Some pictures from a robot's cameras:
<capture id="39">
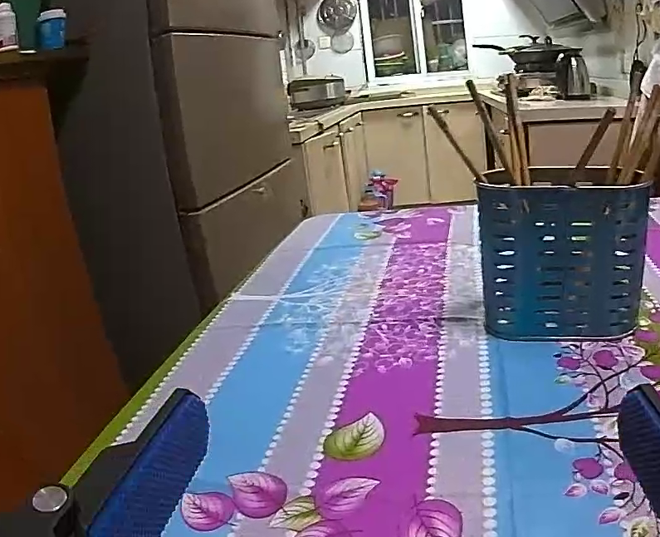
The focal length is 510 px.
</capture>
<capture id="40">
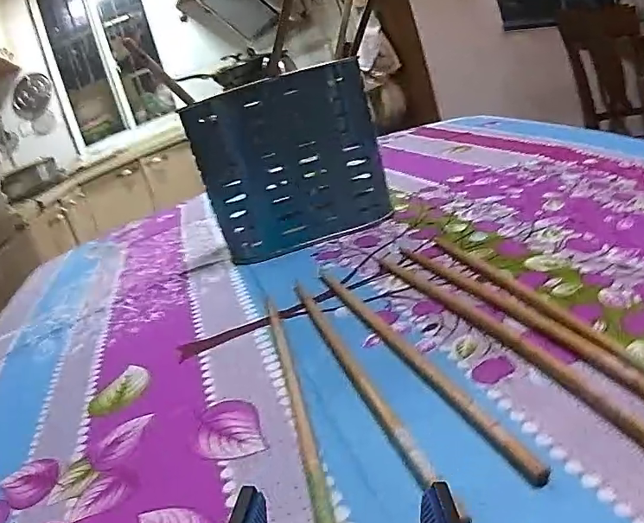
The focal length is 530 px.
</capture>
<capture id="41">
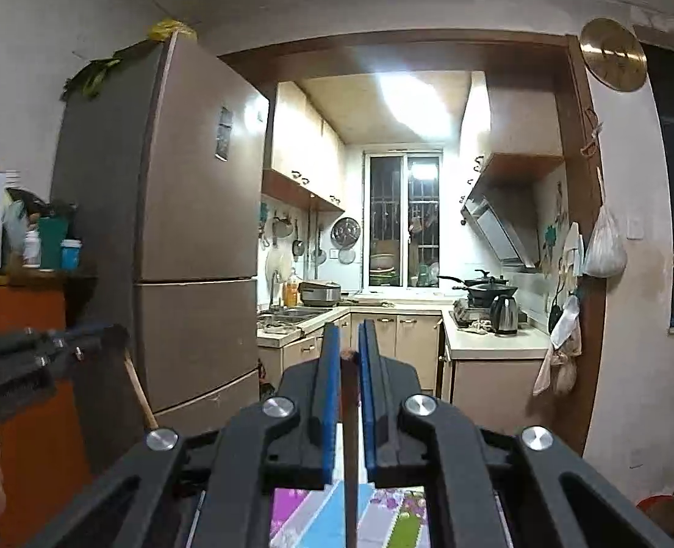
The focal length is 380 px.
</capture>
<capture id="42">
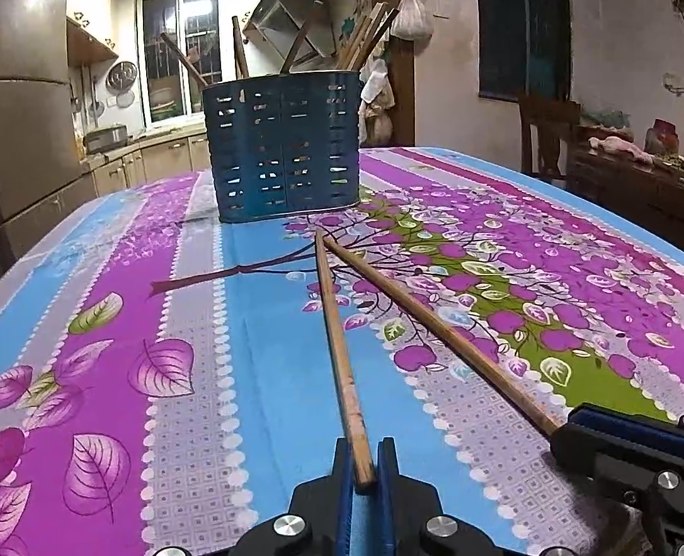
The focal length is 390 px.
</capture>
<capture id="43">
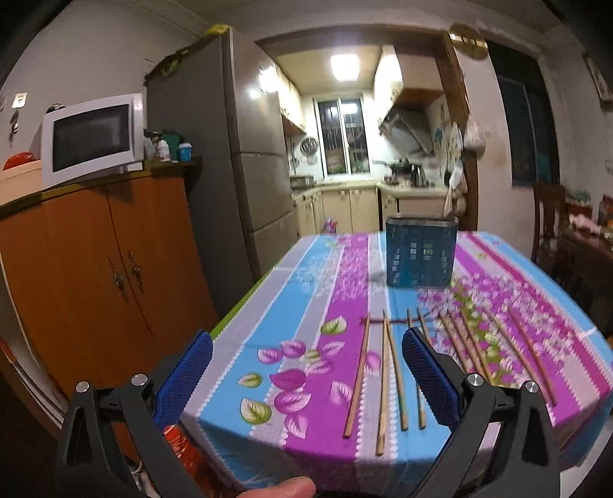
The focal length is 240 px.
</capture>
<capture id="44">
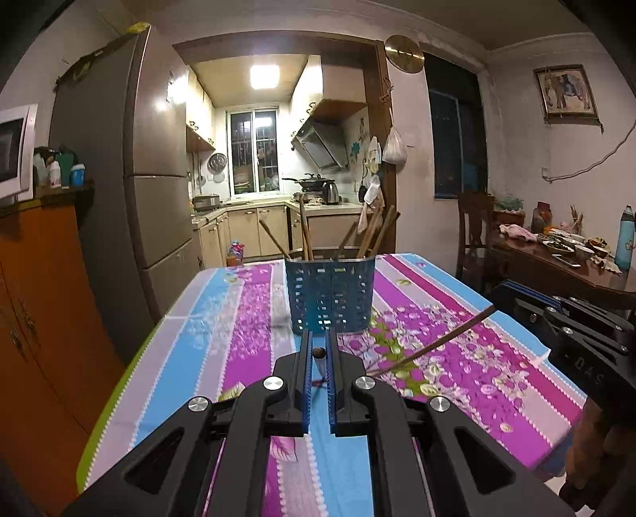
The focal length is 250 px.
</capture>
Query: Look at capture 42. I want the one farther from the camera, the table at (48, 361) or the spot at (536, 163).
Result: the spot at (536, 163)
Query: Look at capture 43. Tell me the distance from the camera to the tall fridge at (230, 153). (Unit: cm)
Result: 89.8 cm
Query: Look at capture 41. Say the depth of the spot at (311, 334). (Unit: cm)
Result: 224.2 cm
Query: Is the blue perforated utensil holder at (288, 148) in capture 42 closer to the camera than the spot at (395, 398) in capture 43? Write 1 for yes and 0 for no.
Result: 0
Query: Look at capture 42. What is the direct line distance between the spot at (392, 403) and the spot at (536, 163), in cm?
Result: 210.2 cm
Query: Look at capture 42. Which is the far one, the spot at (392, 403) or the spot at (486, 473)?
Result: the spot at (392, 403)
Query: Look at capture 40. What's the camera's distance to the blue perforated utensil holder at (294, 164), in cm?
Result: 42.2 cm
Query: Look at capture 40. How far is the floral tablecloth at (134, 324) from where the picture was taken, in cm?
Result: 40.0 cm
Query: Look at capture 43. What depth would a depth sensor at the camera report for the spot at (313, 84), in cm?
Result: 264.4 cm
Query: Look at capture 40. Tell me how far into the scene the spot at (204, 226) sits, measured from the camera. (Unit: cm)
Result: 62.8 cm
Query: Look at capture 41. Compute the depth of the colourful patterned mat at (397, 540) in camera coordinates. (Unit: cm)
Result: 48.6 cm
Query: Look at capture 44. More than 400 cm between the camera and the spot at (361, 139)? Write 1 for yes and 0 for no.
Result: 0
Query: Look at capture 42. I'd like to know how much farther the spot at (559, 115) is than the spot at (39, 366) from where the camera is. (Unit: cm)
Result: 155.2 cm
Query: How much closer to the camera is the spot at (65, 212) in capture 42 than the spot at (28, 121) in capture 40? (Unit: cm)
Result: 218.1 cm
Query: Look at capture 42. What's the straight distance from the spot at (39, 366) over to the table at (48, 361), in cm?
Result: 0.7 cm
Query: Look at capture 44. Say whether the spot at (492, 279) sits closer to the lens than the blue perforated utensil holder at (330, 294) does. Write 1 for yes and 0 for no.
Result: 0
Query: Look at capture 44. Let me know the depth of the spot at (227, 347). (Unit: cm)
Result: 40.1 cm
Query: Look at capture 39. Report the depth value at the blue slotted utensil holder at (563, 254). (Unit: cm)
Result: 39.0 cm
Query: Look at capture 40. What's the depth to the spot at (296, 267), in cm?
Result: 40.5 cm
